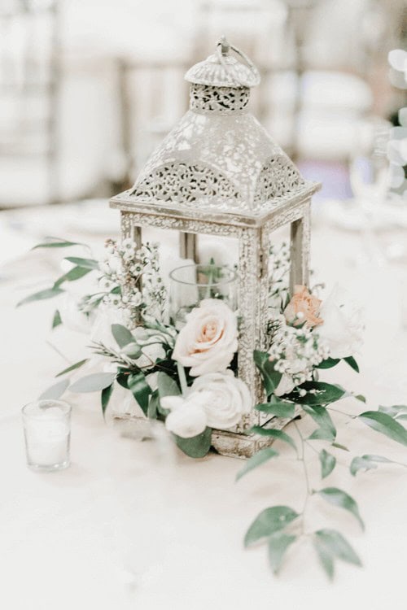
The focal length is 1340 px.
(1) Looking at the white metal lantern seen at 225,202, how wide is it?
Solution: 177 millimeters.
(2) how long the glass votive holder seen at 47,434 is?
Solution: 64 millimeters.
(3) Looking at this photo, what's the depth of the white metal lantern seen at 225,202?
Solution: 1200 millimeters.
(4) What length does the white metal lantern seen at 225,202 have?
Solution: 366 millimeters.
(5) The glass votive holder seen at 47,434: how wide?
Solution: 41 millimeters.
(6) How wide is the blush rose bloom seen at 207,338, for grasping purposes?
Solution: 52 millimeters.
